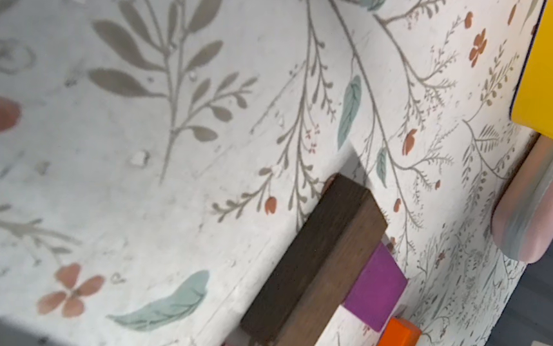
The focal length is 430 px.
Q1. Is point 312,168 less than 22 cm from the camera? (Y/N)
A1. Y.

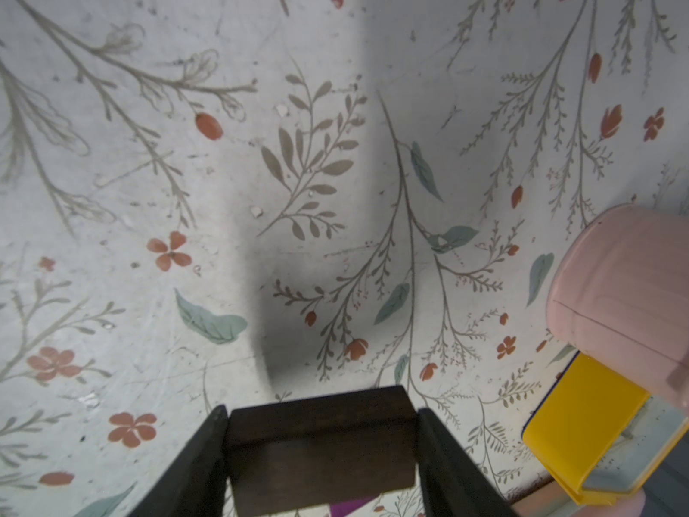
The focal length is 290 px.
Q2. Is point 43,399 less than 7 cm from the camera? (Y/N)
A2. N.

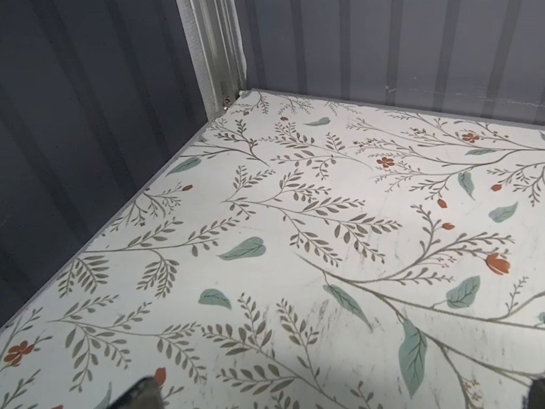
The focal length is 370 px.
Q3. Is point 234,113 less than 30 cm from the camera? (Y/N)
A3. N.

